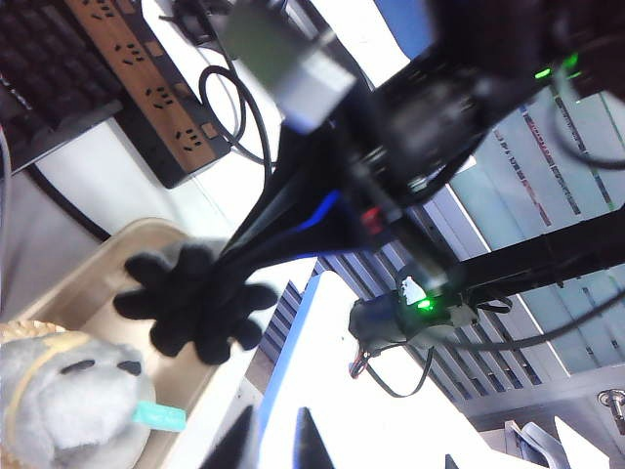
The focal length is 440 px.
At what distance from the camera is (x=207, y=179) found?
442 millimetres

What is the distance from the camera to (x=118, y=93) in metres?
0.351

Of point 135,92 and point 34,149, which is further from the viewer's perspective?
point 135,92

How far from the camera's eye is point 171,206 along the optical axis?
0.392 metres

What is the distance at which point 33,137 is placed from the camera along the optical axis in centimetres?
28.0

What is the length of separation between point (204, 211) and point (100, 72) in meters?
0.143

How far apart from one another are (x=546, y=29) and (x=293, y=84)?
0.416 feet

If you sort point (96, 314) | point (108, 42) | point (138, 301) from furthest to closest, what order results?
point (108, 42) > point (96, 314) > point (138, 301)

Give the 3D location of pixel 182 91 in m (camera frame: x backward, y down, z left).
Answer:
(-0.410, -0.133, 0.128)

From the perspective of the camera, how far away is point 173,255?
0.808ft

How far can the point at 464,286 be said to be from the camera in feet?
1.459

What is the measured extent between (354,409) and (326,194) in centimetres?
34.7

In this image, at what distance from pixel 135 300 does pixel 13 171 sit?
122 mm

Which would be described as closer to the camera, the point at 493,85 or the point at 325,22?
the point at 493,85

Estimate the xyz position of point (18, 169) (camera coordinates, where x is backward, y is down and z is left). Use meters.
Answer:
(-0.281, -0.042, 0.191)

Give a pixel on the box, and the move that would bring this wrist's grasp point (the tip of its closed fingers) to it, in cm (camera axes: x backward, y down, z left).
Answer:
(109, 285), offset (-21.7, -0.3, 13.9)

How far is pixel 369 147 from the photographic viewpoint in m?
0.216

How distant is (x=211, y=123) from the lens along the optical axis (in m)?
0.427
